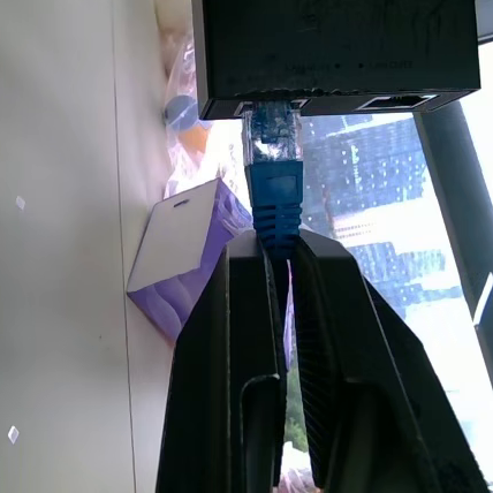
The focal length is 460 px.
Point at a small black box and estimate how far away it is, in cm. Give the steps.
Location: (331, 16)
Endpoints: (194, 30), (476, 17)
Apparent span = √((476 - 194)² + (30 - 17)²) = 282 px
True span ≈ 5.3 cm
Distance = focal length × true span / apparent span = 460 × 5.3 / 282 = 8.6 cm
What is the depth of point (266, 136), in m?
0.09
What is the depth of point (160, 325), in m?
0.33
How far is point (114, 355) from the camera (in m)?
0.26
